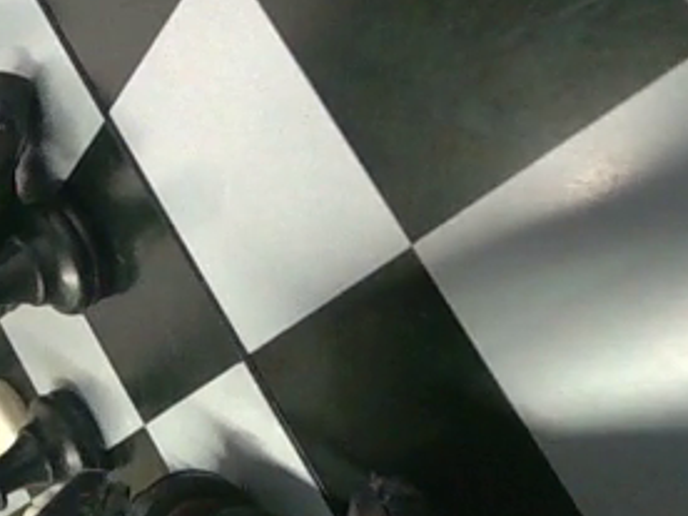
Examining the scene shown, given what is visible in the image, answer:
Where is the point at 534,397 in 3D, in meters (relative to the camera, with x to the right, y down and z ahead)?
(0.014, 0.011, 0.078)

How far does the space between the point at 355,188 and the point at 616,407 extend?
0.027 metres

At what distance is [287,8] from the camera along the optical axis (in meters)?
0.081

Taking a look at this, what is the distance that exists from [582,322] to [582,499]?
16 mm

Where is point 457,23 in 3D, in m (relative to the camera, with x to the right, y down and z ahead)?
(0.008, -0.017, 0.069)

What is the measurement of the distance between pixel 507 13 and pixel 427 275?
0.024m

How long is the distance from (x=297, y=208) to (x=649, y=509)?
0.038 meters

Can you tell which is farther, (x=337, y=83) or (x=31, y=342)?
(x=31, y=342)

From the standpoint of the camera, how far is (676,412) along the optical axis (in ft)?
0.228

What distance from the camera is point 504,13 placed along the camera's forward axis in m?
0.066

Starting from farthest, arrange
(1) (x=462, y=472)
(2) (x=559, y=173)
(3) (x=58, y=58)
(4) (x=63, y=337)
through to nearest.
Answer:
(4) (x=63, y=337)
(3) (x=58, y=58)
(1) (x=462, y=472)
(2) (x=559, y=173)

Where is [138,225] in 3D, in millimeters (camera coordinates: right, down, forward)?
(-24, -4, 113)

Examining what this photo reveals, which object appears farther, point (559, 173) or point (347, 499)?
point (347, 499)

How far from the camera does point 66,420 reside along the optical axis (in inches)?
5.61

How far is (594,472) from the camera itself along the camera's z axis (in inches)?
3.04

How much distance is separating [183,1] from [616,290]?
0.048 m

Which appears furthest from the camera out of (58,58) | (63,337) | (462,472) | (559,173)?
(63,337)

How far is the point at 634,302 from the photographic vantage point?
0.068m

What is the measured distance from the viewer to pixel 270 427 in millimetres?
109

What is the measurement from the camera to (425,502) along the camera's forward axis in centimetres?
8.5

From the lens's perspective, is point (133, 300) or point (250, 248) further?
point (133, 300)

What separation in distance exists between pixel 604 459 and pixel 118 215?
6.4 cm

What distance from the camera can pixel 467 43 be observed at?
6.9 centimetres
